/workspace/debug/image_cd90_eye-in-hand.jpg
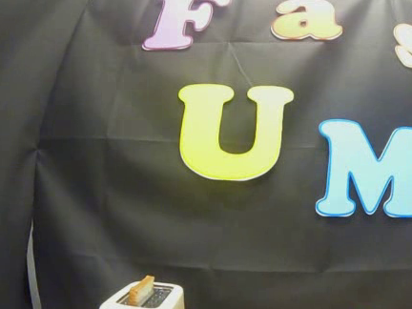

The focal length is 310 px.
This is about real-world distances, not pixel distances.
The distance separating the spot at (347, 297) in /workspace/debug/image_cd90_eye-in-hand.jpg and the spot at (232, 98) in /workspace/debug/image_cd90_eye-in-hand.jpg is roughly 70.4 cm.
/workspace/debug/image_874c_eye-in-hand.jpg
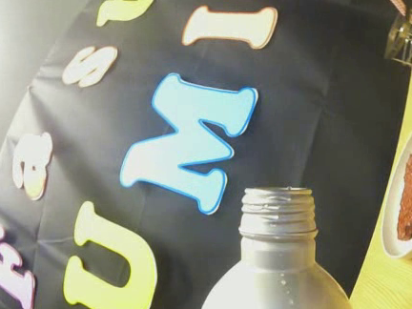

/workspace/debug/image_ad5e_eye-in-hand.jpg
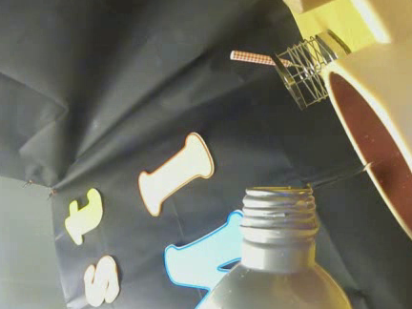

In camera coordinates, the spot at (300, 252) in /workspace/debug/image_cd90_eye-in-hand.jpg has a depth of 73.3 cm.
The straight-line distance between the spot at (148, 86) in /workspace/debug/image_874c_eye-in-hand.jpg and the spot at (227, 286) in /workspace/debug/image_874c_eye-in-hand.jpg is 81.9 cm.
